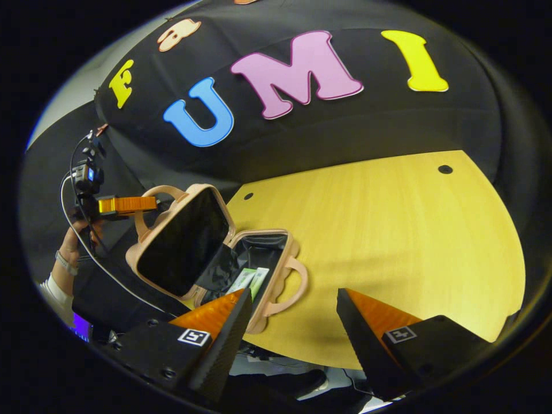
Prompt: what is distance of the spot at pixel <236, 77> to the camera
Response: Around 46.8 centimetres

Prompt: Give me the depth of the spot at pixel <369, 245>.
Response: Around 40.0 centimetres

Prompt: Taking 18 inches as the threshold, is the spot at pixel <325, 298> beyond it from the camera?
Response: No

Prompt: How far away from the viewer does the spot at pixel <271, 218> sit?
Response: Around 69.3 centimetres

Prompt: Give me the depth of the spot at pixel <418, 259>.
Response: Around 29.6 centimetres

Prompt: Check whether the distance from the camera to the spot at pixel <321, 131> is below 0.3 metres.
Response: No

